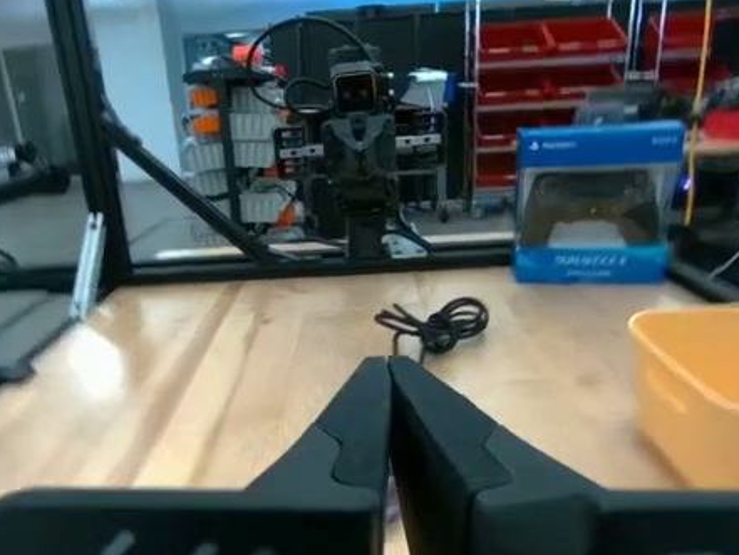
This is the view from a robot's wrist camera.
Measure how far the spot at pixel column 160, row 304 and the spot at pixel column 118, row 290 are from each other.
1: 0.10 m
2: 0.05 m
1
From where the camera is, is the spot at pixel column 118, row 290 the more distant one compared to the spot at pixel column 666, row 22?
1: Yes
2: No
2
In terms of depth, which comes first from the camera: the spot at pixel column 243, row 67 or the spot at pixel column 109, row 15?
1: the spot at pixel column 243, row 67
2: the spot at pixel column 109, row 15
1
Where along the depth axis is the spot at pixel column 265, row 336, counting from the camera?
1: 1.27 m
2: 2.80 m
3: 0.58 m
3
Relative to the camera, is the spot at pixel column 160, row 304 nearer than the spot at pixel column 582, row 111?
1: Yes
2: No
1
What's the length of the vector from the spot at pixel column 109, row 15 to the spot at pixel column 666, row 22?
1: 2.40 m
2: 1.32 m
3: 4.37 m
3
